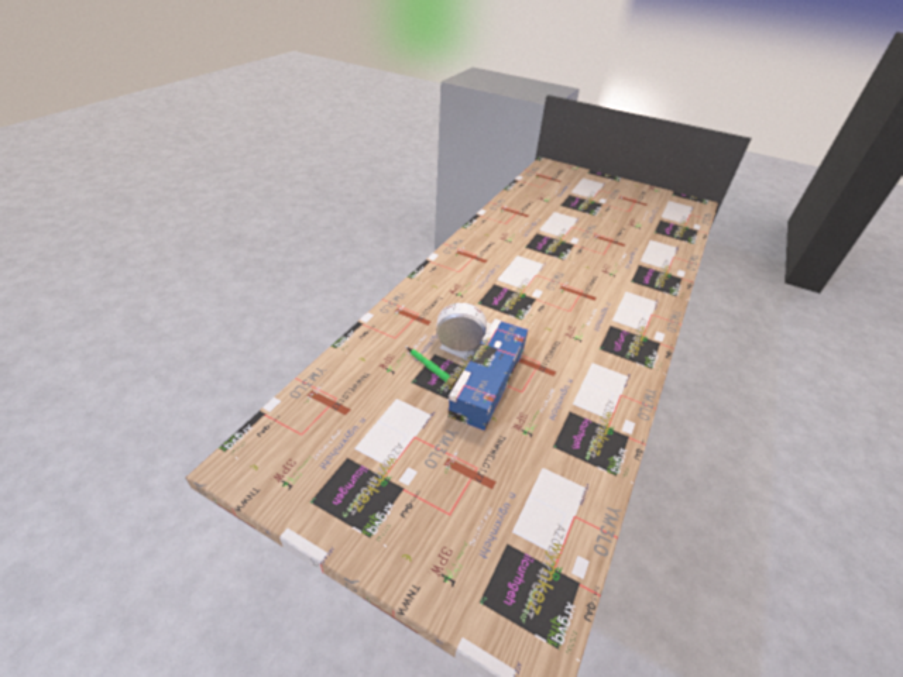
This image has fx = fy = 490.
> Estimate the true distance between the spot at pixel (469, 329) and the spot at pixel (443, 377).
9.1 cm
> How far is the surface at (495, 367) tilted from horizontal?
0°
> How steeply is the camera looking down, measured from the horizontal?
42°
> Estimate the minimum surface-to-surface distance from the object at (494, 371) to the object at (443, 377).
1.5 cm
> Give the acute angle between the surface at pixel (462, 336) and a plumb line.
0°
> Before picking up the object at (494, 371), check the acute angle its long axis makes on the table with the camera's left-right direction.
66°
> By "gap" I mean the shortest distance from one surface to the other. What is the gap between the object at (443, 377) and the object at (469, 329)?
3.9 cm
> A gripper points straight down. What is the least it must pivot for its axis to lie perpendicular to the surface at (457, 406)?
89°
